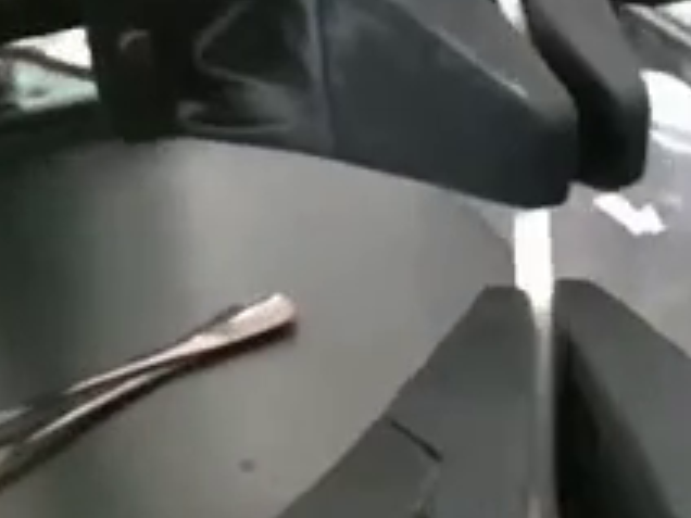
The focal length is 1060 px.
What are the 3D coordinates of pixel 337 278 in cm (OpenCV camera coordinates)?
(-0.2, 0.7, 42.5)

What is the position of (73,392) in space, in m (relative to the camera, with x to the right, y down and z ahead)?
(-0.093, 0.045, 0.379)

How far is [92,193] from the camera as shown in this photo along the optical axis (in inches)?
19.58

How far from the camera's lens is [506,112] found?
106 millimetres

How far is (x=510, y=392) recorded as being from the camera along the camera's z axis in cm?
7.9

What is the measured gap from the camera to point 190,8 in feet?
0.483

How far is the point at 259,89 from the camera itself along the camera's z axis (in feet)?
0.494

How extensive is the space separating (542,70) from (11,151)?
472 mm

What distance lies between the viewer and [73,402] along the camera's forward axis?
374 mm

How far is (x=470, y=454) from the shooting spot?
0.070m

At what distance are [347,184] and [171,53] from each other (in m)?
0.335

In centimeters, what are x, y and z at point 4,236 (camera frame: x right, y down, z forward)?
(-14.6, -1.1, 47.1)

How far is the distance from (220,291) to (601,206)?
0.153 metres

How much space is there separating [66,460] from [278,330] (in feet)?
0.292

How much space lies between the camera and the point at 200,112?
6.19 inches

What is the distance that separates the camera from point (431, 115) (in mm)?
116
